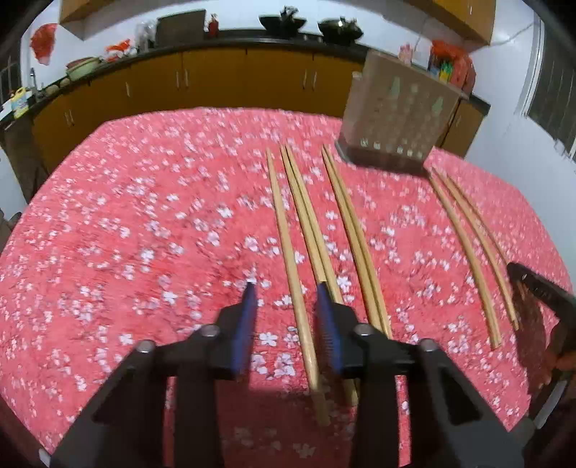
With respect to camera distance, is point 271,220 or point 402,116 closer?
point 271,220

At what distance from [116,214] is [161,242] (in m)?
0.070

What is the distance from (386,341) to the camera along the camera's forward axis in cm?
7.1

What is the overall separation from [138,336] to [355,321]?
12.7 cm

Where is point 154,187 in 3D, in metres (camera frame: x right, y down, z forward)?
(-0.133, -0.048, 0.191)

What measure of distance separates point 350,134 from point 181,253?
8.66 inches

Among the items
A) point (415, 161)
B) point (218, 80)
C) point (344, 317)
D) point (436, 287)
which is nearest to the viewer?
point (344, 317)

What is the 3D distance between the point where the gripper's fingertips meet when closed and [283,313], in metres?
0.014

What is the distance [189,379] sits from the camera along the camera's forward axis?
0.172 feet

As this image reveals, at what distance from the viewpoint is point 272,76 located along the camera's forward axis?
1.043 metres

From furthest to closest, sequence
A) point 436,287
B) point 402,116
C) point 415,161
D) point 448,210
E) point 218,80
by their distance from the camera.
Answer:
1. point 218,80
2. point 415,161
3. point 448,210
4. point 402,116
5. point 436,287

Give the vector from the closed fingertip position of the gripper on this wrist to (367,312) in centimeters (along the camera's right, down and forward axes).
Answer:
(5.5, 1.8, 0.7)

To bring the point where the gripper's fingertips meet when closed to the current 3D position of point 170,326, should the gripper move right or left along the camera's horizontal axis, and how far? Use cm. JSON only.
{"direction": "left", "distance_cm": 7.1}

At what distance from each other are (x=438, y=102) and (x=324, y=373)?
11.69 inches

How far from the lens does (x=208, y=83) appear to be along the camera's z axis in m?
1.030

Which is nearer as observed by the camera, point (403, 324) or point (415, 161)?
point (403, 324)

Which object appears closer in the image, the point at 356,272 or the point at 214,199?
the point at 356,272

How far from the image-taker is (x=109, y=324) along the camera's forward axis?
0.340 feet

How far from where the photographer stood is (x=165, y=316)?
0.118 meters

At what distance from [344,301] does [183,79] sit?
143.7 centimetres

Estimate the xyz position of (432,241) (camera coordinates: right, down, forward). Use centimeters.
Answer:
(14.8, 0.6, 19.0)

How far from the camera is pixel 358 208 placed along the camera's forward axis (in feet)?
0.675

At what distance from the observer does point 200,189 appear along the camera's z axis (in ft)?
0.642

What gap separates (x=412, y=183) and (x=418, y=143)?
5.5 centimetres

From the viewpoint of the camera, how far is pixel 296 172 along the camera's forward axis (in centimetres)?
22.4

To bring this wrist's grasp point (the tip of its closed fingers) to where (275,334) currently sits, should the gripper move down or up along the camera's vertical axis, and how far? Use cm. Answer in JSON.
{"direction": "down", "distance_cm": 2.5}

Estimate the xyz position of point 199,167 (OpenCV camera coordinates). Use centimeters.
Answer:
(-9.4, -7.3, 21.8)
